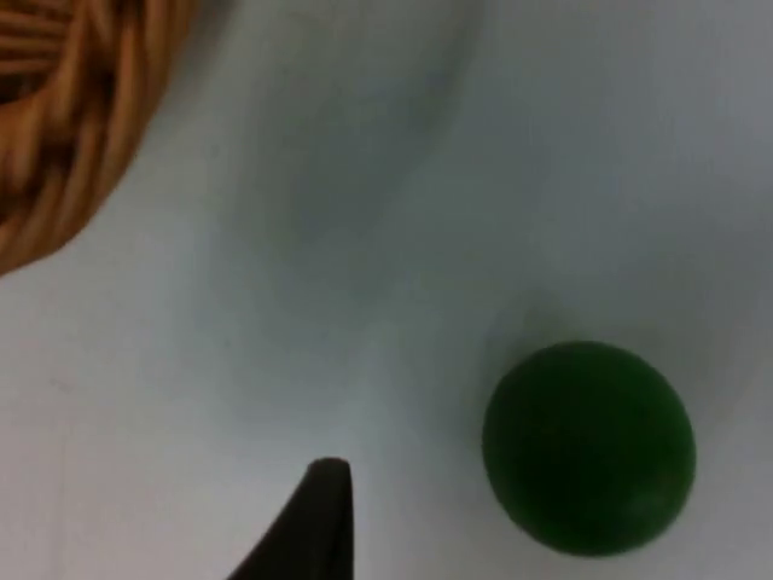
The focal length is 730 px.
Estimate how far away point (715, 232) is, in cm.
17.1
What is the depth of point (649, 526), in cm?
13.9
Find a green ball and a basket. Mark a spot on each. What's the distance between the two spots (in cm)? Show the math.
Green ball: pixel (588, 441), depth ≈ 13.6 cm
Basket: pixel (85, 63), depth ≈ 9.5 cm
Difference in the image plane ≈ 9.4 cm
Depth difference = 13.6 - 9.5 = 4.1 cm
Total distance = √(difference in the image plane² + depth difference²) = √(9.4² + 4.1²) = 10.3 cm
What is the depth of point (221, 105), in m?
0.158
